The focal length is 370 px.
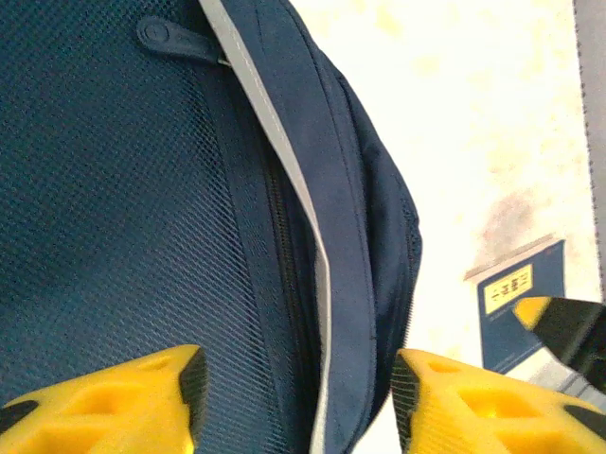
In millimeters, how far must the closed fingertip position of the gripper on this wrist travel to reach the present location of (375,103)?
276

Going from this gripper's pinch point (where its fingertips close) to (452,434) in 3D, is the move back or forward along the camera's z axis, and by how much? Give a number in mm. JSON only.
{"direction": "back", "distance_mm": 32}

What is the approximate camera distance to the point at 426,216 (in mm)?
358

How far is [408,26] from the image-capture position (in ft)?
1.10

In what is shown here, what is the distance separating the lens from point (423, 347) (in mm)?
366

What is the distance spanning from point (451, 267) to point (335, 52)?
0.773 ft

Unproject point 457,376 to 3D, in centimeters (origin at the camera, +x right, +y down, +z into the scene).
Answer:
(3.2, 2.9, 7.4)

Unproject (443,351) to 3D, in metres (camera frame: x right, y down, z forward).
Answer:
(0.151, 0.125, 0.381)

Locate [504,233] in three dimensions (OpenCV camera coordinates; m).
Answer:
(0.238, 0.003, 0.424)

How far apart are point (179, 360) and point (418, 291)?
1.029 feet

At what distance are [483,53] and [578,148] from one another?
0.749ft

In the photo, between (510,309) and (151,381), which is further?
(510,309)

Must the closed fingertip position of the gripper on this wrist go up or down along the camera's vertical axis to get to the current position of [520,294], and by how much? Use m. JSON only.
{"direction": "down", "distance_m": 0.040}

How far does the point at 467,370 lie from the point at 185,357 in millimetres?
61

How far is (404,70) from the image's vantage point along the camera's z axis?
33.6cm

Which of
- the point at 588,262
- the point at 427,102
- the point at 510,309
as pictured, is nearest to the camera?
the point at 427,102

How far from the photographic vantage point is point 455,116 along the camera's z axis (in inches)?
14.69

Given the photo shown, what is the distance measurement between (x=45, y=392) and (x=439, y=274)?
14.14 inches

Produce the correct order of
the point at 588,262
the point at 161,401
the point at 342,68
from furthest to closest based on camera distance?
the point at 588,262 > the point at 342,68 > the point at 161,401

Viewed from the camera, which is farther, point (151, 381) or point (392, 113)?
point (392, 113)

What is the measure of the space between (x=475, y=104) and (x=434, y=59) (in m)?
0.07

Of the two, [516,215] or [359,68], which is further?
[516,215]

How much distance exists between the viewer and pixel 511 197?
428 millimetres

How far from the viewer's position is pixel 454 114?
1.218 ft

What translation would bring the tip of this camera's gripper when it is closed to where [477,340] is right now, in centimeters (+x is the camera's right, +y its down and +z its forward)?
(19.9, 8.8, 31.5)

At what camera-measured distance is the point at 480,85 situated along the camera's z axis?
391 mm

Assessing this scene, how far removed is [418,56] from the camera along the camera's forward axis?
34.4 cm
